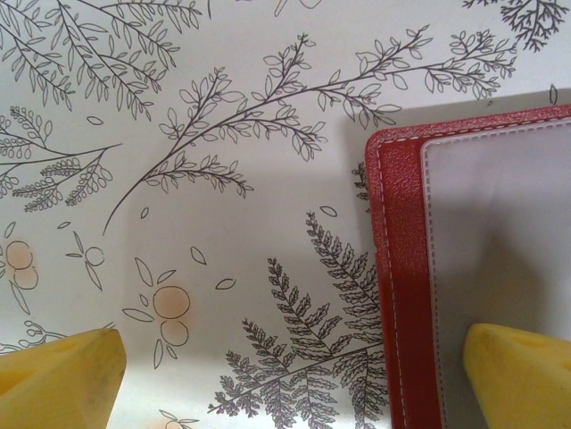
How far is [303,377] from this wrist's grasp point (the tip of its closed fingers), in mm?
20

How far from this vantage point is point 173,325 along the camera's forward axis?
0.112 metres

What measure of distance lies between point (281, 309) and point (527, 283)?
2.64 inches

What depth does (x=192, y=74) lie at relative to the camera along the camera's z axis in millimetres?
105

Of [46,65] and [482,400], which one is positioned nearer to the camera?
[482,400]

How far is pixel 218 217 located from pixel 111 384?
5.2cm

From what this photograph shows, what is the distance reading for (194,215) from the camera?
4.25 inches

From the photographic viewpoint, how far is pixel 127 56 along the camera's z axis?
0.353 feet

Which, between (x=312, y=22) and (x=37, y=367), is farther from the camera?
(x=312, y=22)

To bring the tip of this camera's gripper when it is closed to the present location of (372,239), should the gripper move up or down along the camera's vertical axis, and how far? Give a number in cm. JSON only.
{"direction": "up", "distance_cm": 2.7}

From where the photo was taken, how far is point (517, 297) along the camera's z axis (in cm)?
9.0

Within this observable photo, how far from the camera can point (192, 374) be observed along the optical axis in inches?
4.41

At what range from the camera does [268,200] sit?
0.341 ft

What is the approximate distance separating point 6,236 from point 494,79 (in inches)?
6.35

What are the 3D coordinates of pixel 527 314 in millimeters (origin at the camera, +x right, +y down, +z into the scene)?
(63, 26, 90)

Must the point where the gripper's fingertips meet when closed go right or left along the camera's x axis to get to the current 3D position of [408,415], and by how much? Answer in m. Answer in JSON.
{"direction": "right", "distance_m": 0.033}

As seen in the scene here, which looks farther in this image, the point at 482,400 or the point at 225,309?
the point at 225,309

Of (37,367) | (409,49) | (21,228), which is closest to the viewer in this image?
(37,367)

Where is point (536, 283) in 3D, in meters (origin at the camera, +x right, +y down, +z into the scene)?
(0.064, 0.018, 0.089)

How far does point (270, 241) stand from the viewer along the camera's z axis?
0.343 feet

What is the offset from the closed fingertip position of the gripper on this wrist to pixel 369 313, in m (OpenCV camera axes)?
(0.022, -0.006, 0.008)

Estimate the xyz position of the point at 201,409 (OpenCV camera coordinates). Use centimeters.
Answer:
(-2.8, 6.3, 11.2)

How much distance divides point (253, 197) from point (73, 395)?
0.212ft

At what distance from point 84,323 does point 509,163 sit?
0.138 metres

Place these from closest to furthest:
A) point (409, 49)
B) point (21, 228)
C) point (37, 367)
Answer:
point (37, 367)
point (409, 49)
point (21, 228)

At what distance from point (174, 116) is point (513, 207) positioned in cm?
9.8

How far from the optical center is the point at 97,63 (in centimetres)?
10.9
